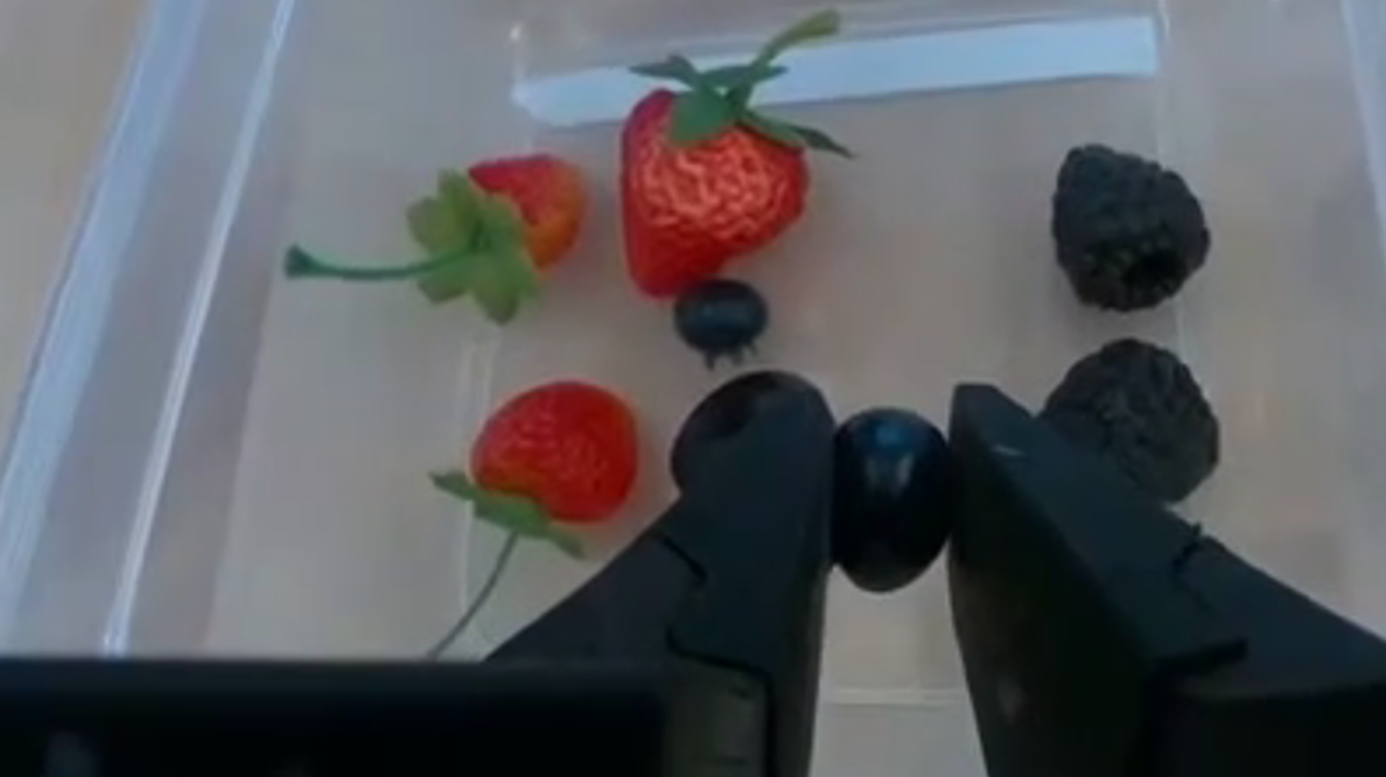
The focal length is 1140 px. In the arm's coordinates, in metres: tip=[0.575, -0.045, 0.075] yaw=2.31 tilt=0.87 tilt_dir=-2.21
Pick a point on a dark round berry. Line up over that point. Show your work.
Dark round berry: pixel (897, 477)
Going straight down, the gripper lands at: (892, 447)
Error right in the image ≈ 0.002 m
Error up in the image ≈ -0.007 m
Image right, in the arm's axes = (cos(yaw), sin(yaw)) = (cos(2.31), sin(2.31)) = (-0.674, 0.739)
Image up, in the arm's axes = (-sin(yaw), cos(yaw)) = (-0.739, -0.674)
Move = error right × image right + error up × image up = 0.002 × (-0.674, 0.739) + (-0.007) × (-0.739, -0.674) = (0.004, 0.006) m
Goal = tip + move = (0.575, -0.045) + (0.004, 0.006) = (0.579, -0.039) m
Distance to move = √(0.004² + 0.006²) = 0.007 m
Lined up already (within 0.02 m)? 0.007 < 0.02, so yes
